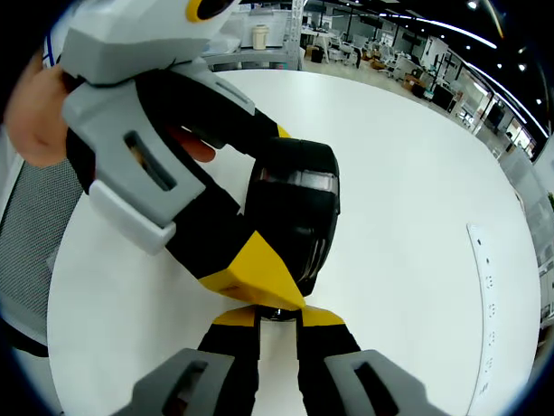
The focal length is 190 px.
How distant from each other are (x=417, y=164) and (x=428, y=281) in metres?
0.178

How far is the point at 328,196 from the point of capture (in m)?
0.078

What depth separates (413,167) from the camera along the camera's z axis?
21.9 cm

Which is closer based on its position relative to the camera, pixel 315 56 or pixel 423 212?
pixel 423 212

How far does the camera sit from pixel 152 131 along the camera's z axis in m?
0.051

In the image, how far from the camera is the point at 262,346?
0.107 metres

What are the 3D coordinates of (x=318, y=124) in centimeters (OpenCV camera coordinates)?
(5.9, -12.2, 25.4)

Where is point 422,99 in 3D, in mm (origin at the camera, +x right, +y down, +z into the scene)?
(3131, -2428, 2748)

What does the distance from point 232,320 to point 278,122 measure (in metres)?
0.246

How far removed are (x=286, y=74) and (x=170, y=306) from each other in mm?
499

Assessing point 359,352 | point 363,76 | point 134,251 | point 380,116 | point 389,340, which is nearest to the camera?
point 359,352

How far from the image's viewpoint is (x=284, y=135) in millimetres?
131

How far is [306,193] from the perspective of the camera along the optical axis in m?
0.078

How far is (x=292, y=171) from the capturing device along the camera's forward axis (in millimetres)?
82

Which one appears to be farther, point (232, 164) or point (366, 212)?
point (232, 164)

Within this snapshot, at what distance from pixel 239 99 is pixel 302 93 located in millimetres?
266

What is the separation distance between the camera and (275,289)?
0.068 metres

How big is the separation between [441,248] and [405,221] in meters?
0.059

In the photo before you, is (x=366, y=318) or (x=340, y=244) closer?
(x=366, y=318)

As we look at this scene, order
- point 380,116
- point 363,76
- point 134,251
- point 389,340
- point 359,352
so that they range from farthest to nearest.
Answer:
point 363,76, point 380,116, point 134,251, point 389,340, point 359,352

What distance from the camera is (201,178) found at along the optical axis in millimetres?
62

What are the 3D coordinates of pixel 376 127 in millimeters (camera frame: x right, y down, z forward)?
(163, -134, 267)

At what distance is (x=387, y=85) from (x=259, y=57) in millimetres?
3445
